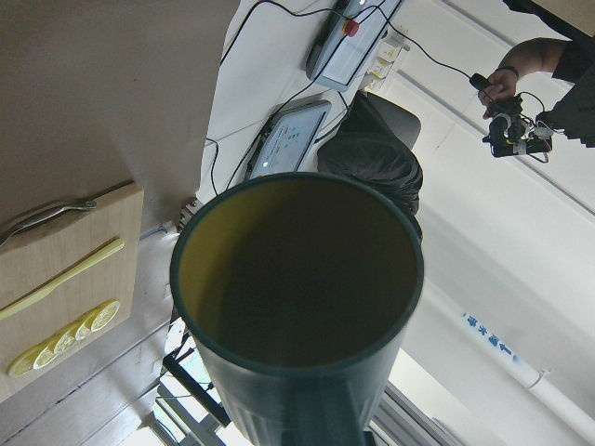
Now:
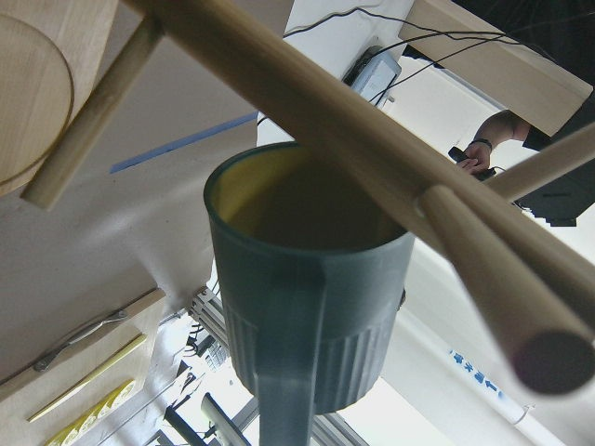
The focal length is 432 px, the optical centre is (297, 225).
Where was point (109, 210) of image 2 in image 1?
[48, 28]
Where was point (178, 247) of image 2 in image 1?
[154, 127]
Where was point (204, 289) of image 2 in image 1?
[194, 200]
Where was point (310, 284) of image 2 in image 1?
moved
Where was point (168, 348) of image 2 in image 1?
[158, 275]
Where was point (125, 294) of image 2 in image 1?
[92, 177]
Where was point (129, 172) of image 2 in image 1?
out of view
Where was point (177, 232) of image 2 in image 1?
[150, 102]
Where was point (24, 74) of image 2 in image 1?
out of view
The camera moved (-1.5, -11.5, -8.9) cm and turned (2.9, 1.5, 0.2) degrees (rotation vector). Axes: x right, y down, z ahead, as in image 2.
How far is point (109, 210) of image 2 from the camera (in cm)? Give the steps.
In image 1: (48, 28)
Lens distortion: small
With the camera's turn undone = (48, 28) rotated by (-2.9, -1.5, -0.2) degrees = (38, 52)
Parallax in y = 52 − 210 = -158 px
Pixels from centre = 52 − 225 = -173 px
Depth = (focal length × move down − pixels from centre × move ahead) ÷ parallax = (432 × (-11.5) − (-173) × (-8.9)) ÷ (-158) = (-4968 − 1539.7) ÷ (-158) = -6507.7 ÷ (-158) = 41.2 cm
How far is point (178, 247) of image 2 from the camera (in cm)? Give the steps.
In image 1: (154, 127)
Lens distortion: small
With the camera's turn undone = (154, 127) rotated by (-2.9, -1.5, -0.2) degrees = (143, 149)
Parallax in y = 149 − 247 = -98 px
Pixels from centre = 149 − 225 = -76 px
Depth = (focal length × move down − pixels from centre × move ahead) ÷ parallax = (432 × (-11.5) − (-76) × (-8.9)) ÷ (-98) = (-4968 − 676.4) ÷ (-98) = -5644.4 ÷ (-98) = 57.6 cm
